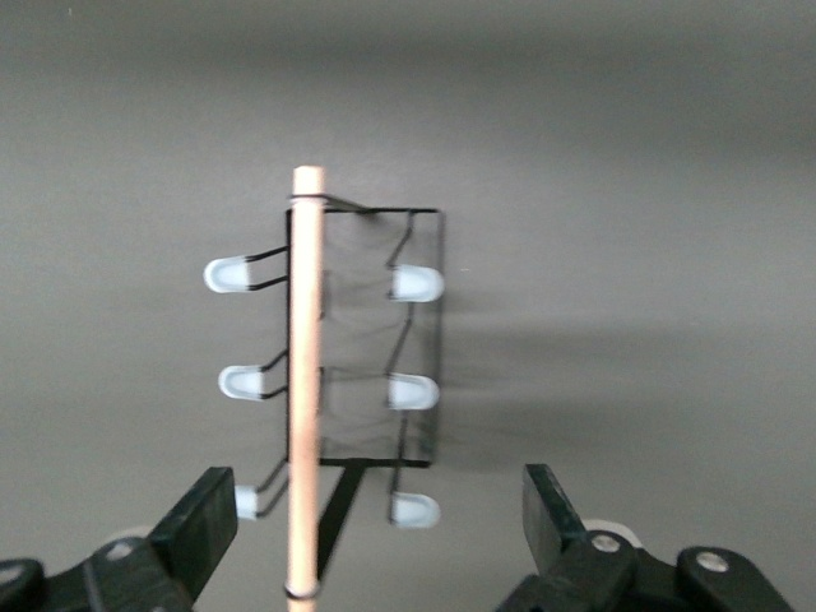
Teleop question: on the wrist feed, do I drive up or down to aim at the wooden handle? Tell me briefly. -> Up, toward the wooden handle.
At what distance from the camera does the wooden handle appear? Tell me briefly. -> I'd estimate 9.6 in.
Am I to the right of the wooden handle, meaning I should slide left? (Y/N) -> Y
